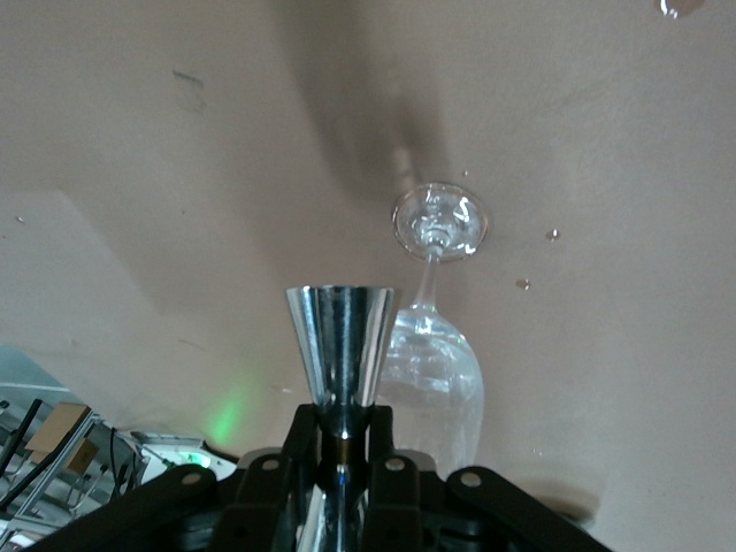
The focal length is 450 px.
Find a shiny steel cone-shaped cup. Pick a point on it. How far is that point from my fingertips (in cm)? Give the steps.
Where the fingertips would meet: at (343, 449), depth ≈ 16.4 cm
Shiny steel cone-shaped cup: at (343, 322), depth ≈ 13.4 cm
Forward = object depth - fingertip depth = 13.4 - 16.4 = -3.0 cm
Right of the fingertips ≈ 0.2 cm
Down from the fingertips ≈ -5.0 cm
Distance = sqrt(forward^2 + right^2 + down^2) = sqrt((-3.0)^2 + 0.2^2 + (-5.0)^2) = 5.8 cm
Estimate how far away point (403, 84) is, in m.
0.257
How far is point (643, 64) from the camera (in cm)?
22.4
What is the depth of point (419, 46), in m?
0.241
